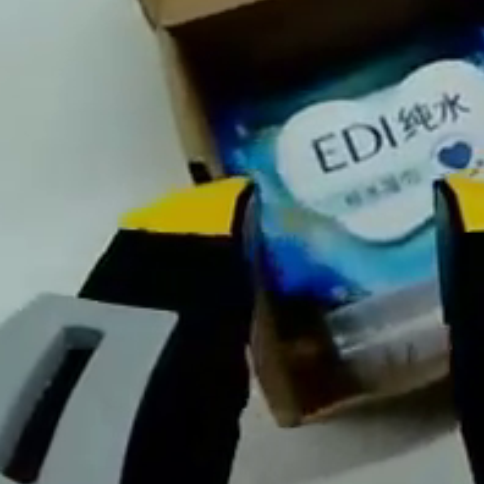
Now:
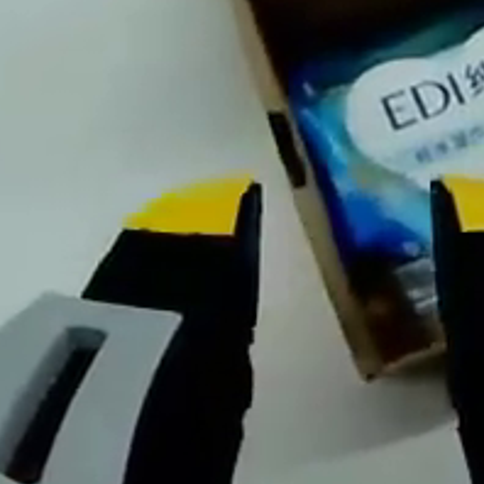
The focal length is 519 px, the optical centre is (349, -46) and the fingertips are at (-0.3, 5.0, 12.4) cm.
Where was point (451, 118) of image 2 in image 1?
[382, 162]
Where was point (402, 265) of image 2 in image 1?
[331, 310]
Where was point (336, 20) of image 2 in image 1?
[278, 57]
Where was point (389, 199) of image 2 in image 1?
[319, 243]
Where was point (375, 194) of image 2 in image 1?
[304, 239]
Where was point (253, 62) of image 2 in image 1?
[176, 107]
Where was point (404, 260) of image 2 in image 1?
[333, 305]
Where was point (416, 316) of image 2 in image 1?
[341, 362]
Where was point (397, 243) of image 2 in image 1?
[326, 288]
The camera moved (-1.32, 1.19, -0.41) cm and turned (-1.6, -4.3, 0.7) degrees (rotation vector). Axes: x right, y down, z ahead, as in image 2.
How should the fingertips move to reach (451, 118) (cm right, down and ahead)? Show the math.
Match in image 1: (382, 162)
Lens distortion: too large to triangulate
Depth ≈ 22.2 cm
Right of the camera ≈ 4.6 cm
Down from the camera ≈ 7.4 cm
Offset = (right, down, depth) − fingertips = (4.6, 7.4, 22.2) − (-0.3, 5.0, 12.4) = (4.9, 2.4, 9.8) cm
Would closing now pinch that exact spot? no
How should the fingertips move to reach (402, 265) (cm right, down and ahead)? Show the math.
Match in image 1: (331, 310)
Lens distortion: too large to triangulate
Depth ≈ 17.1 cm
Right of the camera ≈ 2.0 cm
Down from the camera ≈ 11.8 cm
Offset = (right, down, depth) − fingertips = (2.0, 11.8, 17.1) − (-0.3, 5.0, 12.4) = (2.3, 6.8, 4.7) cm
Would closing now pinch that exact spot? no
